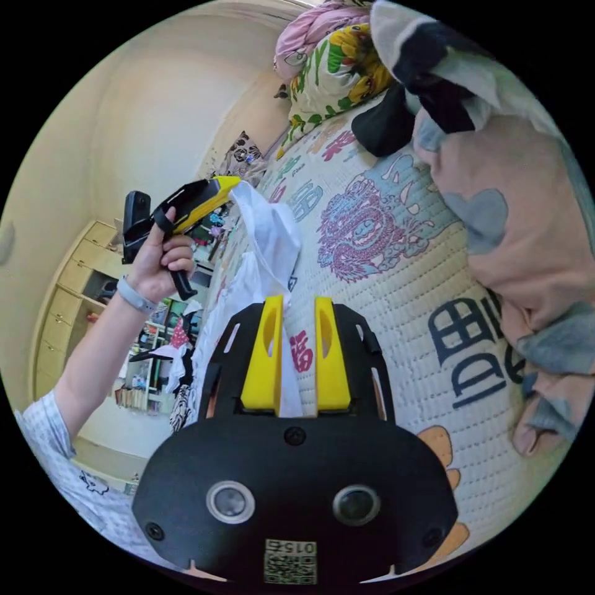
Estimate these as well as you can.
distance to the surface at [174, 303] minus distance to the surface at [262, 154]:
95.6cm.
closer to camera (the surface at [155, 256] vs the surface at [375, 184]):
The surface at [375, 184].
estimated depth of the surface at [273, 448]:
4.0cm.
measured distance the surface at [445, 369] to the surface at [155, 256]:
32.9cm.
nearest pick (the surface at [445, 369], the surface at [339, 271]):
The surface at [445, 369].
